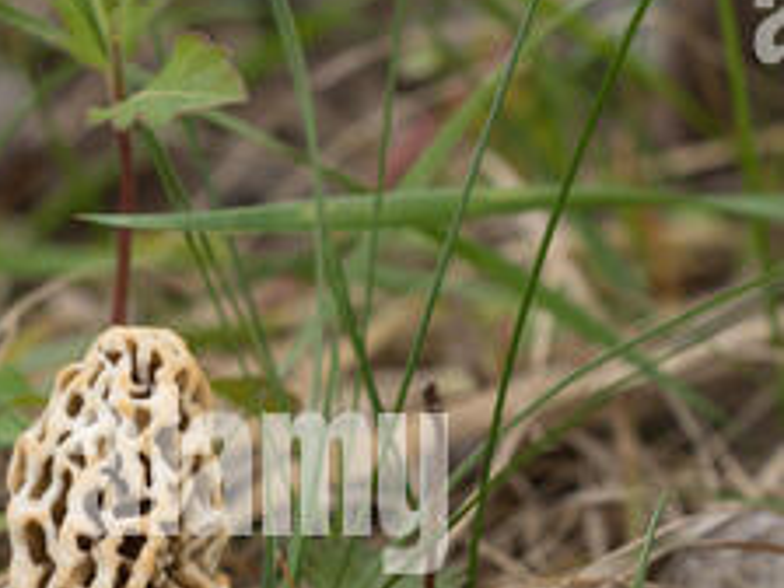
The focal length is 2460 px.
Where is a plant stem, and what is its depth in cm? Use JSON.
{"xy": [124, 201], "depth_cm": 32.9}
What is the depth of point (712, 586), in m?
0.35
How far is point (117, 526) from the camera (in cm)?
29.9
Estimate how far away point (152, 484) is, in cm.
30.1
